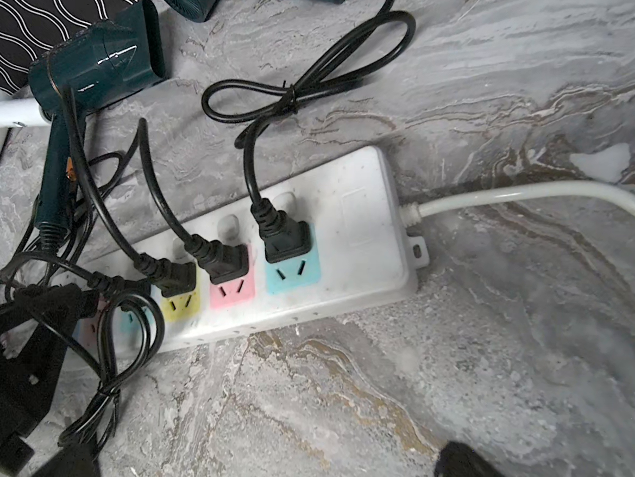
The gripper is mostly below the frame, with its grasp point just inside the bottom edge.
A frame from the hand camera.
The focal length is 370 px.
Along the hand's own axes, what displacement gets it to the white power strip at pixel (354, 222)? 4.0 cm right, 1.7 cm up and 12.1 cm forward.
